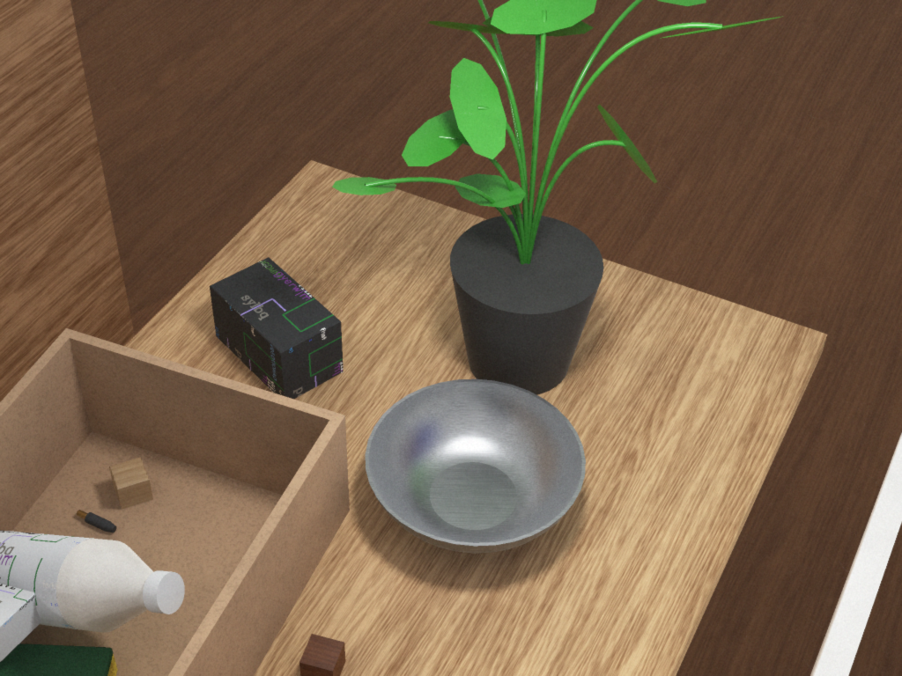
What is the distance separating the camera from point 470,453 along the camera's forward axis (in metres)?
1.210

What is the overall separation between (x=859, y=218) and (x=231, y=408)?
2186 mm

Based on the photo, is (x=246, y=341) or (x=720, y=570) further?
(x=246, y=341)

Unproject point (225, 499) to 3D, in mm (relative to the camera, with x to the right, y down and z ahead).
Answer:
(-195, 139, 1169)

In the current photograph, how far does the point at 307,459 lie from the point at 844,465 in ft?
5.408

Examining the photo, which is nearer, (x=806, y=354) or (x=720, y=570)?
(x=720, y=570)

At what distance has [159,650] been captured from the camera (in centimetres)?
105.8

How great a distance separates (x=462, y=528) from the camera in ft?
3.775

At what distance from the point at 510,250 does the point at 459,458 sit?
0.194 meters

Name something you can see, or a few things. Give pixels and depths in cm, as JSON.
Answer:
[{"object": "block", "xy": [322, 657], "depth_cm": 103.0}, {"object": "bottle", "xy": [85, 580], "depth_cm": 97.5}]

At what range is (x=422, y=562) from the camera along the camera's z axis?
1130mm

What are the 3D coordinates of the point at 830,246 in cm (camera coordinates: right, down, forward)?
(81.6, -19.6, 291.9)

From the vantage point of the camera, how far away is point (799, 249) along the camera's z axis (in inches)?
114.59

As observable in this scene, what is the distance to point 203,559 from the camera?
44.20 inches

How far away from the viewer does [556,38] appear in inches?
138.00

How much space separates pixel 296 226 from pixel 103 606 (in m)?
0.569

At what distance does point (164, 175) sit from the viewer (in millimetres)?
3046
